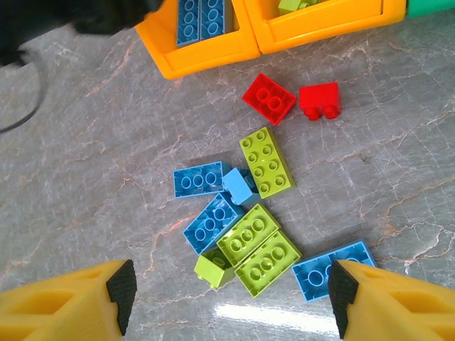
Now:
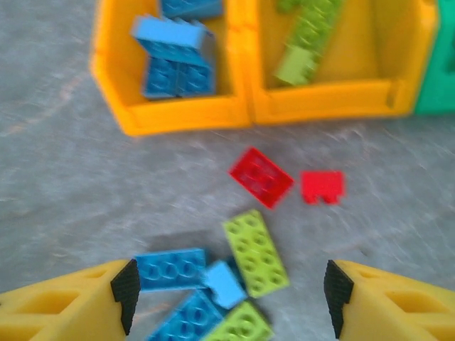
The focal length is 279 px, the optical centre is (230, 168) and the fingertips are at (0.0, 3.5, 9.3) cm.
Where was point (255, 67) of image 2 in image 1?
[255, 0]
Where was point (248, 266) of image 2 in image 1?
[256, 172]
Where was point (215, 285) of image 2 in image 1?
[230, 186]
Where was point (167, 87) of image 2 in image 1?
[192, 34]
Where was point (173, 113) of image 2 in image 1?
[195, 53]
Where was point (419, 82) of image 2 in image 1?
out of view
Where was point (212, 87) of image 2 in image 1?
[225, 27]
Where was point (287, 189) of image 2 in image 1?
[290, 107]
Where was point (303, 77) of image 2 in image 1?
[303, 3]
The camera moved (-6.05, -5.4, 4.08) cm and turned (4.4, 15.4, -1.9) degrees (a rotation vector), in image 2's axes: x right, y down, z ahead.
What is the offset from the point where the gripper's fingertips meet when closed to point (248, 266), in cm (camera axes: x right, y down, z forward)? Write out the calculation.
Match in image 1: (256, 172)
Lens distortion: small
Without the rotation = (256, 172) rotated by (-4.4, -15.4, 1.9) degrees = (180, 193)
Shift in y = 193 - 266 = -73 px
Pixels from centre = 193 - 168 = 25 px
Depth = (focal length * move down - pixels from centre * move ahead) / shift = (279 * (-5.4) - 25 * 4.08) / (-73) = (-1506.6 - 102) / (-73) = -1608.6 / (-73) = 22.0 cm
Right of the camera = (x - centre x) * depth / focal length = (248 - 230) * 22.0 / 279 = 1.4 cm
Down from the camera = (y - centre y) * depth / focal length = (266 - 168) * 22.0 / 279 = 7.7 cm
From the fingertips = (right, down, depth) - fingertips = (1.4, 7.7, 22.0) - (0.0, 3.5, 9.3) = (1.4, 4.2, 12.7) cm
Would the fingertips close on that exact spot? no
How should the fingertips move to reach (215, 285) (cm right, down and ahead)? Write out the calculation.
Match in image 1: (230, 186)
Lens distortion: small
Without the rotation = (230, 186) rotated by (-4.4, -15.4, 1.9) degrees = (152, 208)
Shift in y = 208 - 285 = -77 px
Pixels from centre = 208 - 168 = 40 px
Depth = (focal length * move down - pixels from centre * move ahead) / shift = (279 * (-5.4) - 40 * 4.08) / (-77) = (-1506.6 - 163.2) / (-77) = -1669.8 / (-77) = 21.7 cm
Right of the camera = (x - centre x) * depth / focal length = (215 - 230) * 21.7 / 279 = -1.2 cm
Down from the camera = (y - centre y) * depth / focal length = (285 - 168) * 21.7 / 279 = 9.1 cm
From the fingertips = (right, down, depth) - fingertips = (-1.2, 9.1, 21.7) - (0.0, 3.5, 9.3) = (-1.2, 5.6, 12.4) cm
Would the fingertips close on that exact spot? no
